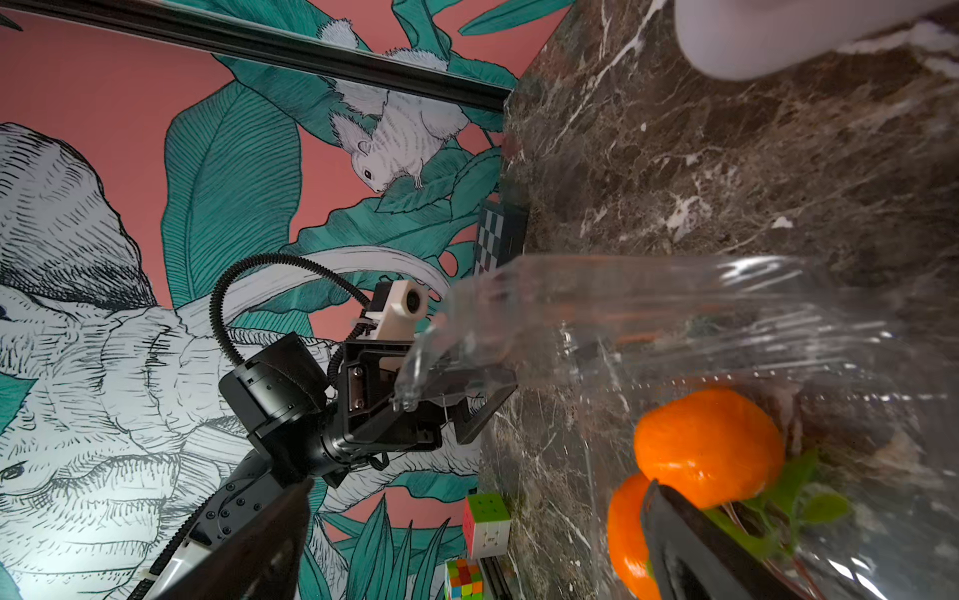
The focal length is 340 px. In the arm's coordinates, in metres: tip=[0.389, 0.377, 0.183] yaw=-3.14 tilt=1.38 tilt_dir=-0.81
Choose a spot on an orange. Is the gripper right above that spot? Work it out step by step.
Orange: at (711, 448)
Spot straight below the gripper: (868, 483)
Offset right in the picture: about -0.022 m
Offset up in the picture: about 0.012 m
Picture right, in the arm's axes = (cos(yaw), sin(yaw)) = (cos(-3.14), sin(-3.14)) = (-1.000, -0.002)
Picture up, in the arm's axes = (-sin(yaw), cos(yaw)) = (0.002, -1.000)
Move = offset right * picture right + offset up * picture up = -0.022 * (-1.000, -0.002) + 0.012 * (0.002, -1.000) = (0.022, -0.012) m
New position = tip + move = (0.389, 0.377) + (0.022, -0.012) = (0.411, 0.365) m
Distance to move = sqrt(0.022^2 + (-0.012)^2) = 0.025 m
Lined up (within 0.02 m)? 0.025 >= 0.02, so no
